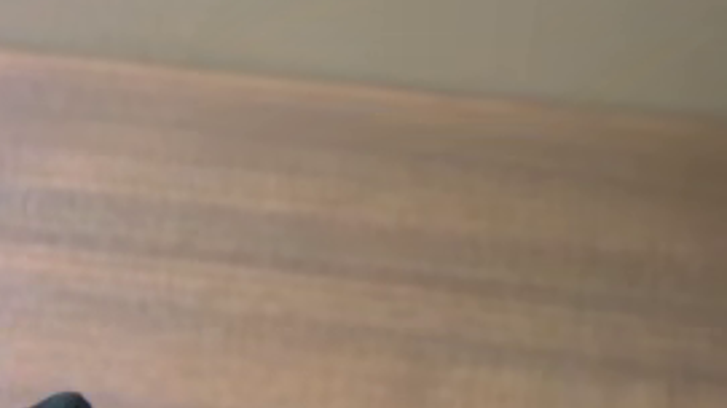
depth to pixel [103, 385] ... 38.3 centimetres
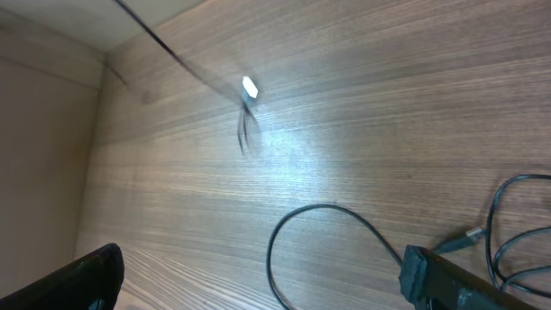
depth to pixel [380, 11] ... 35.6 centimetres
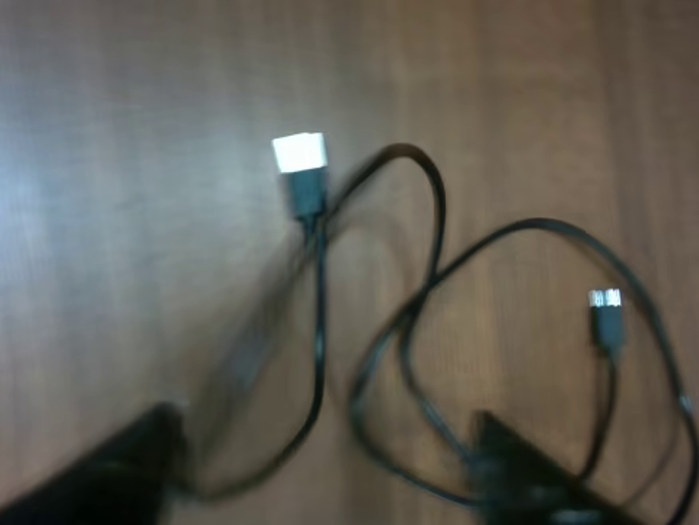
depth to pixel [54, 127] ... 15.8 centimetres
